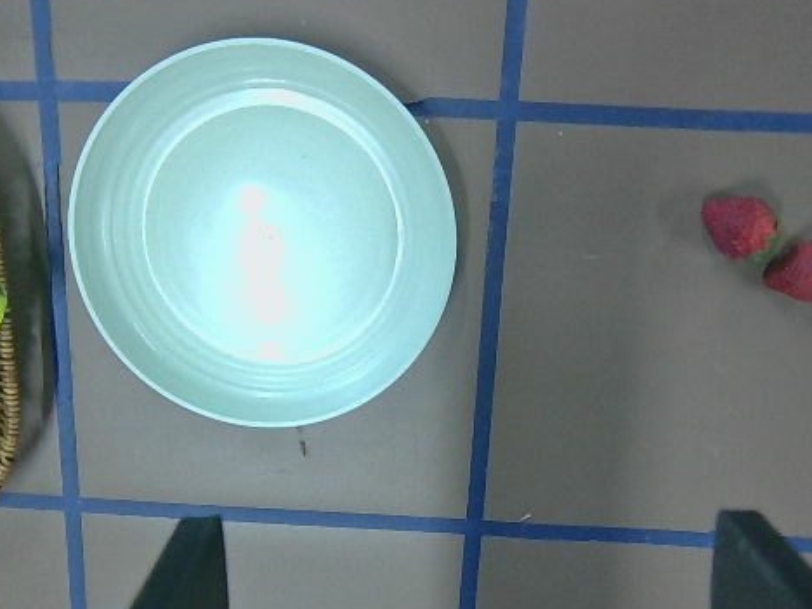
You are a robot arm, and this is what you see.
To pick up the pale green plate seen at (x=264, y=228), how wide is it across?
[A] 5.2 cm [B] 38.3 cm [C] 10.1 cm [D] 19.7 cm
D
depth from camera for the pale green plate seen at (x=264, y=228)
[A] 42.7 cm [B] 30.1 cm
A
